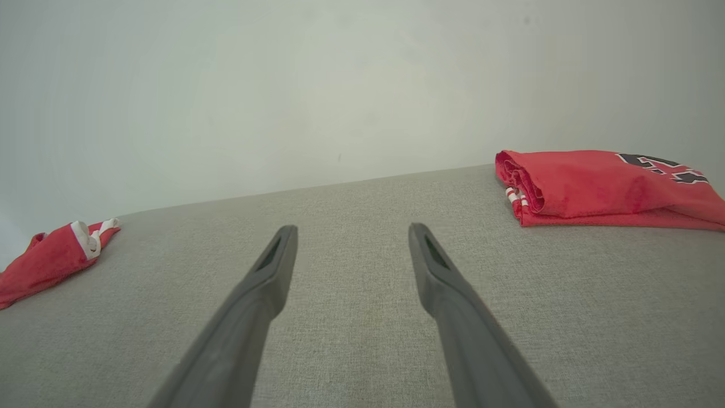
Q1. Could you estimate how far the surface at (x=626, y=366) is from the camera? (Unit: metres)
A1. 0.165 meters

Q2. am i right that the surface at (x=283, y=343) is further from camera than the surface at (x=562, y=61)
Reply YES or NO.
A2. NO

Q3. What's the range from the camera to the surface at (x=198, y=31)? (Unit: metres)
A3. 0.570 meters

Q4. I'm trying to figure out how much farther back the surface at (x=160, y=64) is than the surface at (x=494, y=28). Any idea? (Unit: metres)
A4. 0.083 meters

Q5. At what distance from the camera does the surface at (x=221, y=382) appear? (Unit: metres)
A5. 0.053 meters

